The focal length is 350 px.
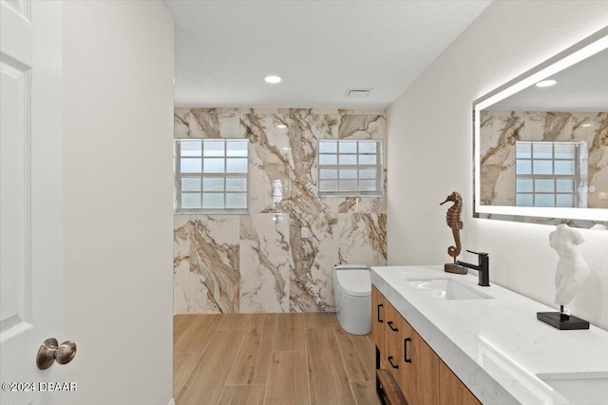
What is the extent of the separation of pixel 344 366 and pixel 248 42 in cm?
267

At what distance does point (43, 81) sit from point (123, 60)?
77cm

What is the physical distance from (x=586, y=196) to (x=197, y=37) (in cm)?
247

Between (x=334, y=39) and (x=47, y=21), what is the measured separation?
1958mm

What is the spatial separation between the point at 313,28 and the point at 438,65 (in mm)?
1109

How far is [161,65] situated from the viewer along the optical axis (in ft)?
6.61

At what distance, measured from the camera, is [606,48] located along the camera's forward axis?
128cm

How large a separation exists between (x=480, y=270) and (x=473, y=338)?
0.84 meters

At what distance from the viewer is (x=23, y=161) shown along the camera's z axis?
2.67 ft

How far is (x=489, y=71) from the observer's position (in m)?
2.06

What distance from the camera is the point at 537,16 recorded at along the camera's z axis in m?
1.66

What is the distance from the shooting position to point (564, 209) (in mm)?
1463

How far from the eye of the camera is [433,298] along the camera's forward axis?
5.47 ft

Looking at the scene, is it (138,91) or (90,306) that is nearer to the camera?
(90,306)

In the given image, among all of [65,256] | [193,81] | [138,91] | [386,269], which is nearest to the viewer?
[65,256]

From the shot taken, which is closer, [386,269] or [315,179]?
[386,269]

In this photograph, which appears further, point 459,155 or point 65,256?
point 459,155

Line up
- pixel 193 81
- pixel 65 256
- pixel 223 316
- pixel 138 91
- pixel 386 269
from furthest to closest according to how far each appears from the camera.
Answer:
1. pixel 223 316
2. pixel 193 81
3. pixel 386 269
4. pixel 138 91
5. pixel 65 256

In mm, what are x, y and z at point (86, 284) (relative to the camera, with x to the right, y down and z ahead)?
(-809, 306, 1292)

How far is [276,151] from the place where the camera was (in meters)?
4.40

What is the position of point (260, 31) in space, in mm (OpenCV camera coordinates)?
(-298, -1175, 2391)

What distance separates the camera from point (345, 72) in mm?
3160

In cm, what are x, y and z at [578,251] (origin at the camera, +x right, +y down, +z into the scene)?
(102, 18, 129)
